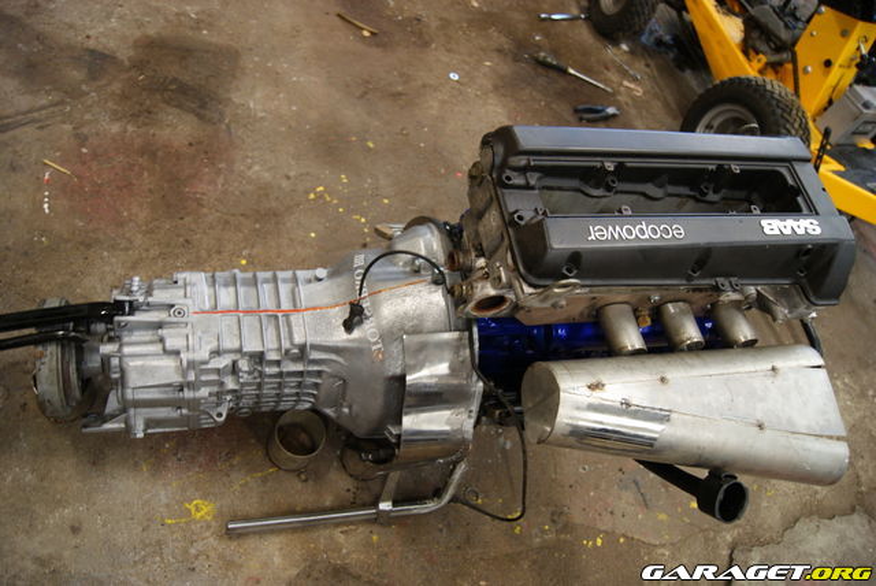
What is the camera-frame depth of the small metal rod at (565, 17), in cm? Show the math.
Edge pixels: (538, 16), (586, 16)
True size across the view ≈ 17.5 cm
Size in pixels = 586 - 538 = 48 px
Focal length ≈ 660 px
Depth = focal length · true size / size in pixels = 660 · 17.5 / 48 = 240.6 cm
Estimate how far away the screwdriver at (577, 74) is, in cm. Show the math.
Edge pixels: (532, 55), (612, 90)
True size across the view ≈ 26.4 cm
Size in pixels = √((612 - 532)² + (90 - 55)²) = 87 px
Depth = focal length · true size / size in pixels = 660 · 26.4 / 87 = 200.3 cm
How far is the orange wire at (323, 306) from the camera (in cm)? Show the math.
Edge pixels: (192, 314), (426, 282)
True size across the view ≈ 36.9 cm
Size in pixels = √((426 - 192)² + (314 - 282)²) = 236 px
Depth = focal length · true size / size in pixels = 660 · 36.9 / 236 = 103.2 cm
